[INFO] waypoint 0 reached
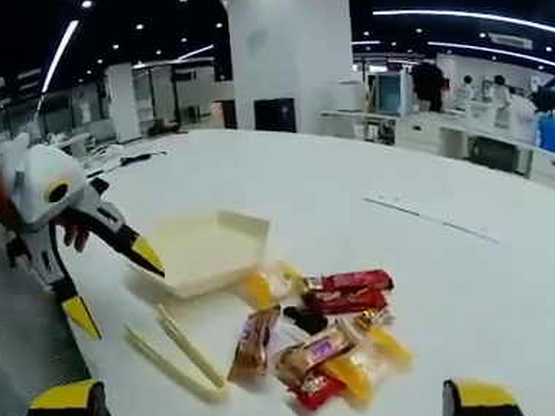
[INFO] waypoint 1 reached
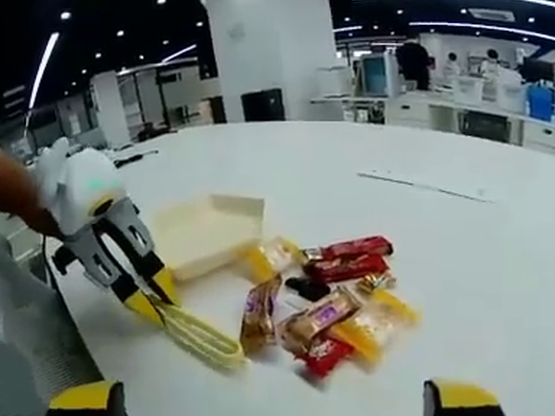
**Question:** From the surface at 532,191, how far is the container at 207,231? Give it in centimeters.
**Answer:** 65.1 cm

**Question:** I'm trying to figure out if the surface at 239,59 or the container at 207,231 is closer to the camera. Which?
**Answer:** The container at 207,231

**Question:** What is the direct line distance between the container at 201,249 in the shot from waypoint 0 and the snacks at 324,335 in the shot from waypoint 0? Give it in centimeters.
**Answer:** 26.1 cm

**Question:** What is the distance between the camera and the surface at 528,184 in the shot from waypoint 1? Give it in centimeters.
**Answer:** 51.1 cm

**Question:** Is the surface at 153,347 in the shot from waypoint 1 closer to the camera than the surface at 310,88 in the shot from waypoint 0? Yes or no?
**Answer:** Yes

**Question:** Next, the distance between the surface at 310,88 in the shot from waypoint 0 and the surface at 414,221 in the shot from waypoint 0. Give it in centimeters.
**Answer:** 282.5 cm

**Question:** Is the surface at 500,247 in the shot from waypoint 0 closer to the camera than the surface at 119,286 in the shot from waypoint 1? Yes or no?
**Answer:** No

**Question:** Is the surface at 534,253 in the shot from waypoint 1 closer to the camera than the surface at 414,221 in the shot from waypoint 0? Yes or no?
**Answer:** Yes

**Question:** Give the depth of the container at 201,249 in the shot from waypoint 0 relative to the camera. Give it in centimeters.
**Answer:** 46.0 cm

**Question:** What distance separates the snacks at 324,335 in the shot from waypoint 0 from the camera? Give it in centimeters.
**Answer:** 26.3 cm

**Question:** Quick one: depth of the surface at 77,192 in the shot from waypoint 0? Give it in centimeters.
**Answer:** 25.7 cm

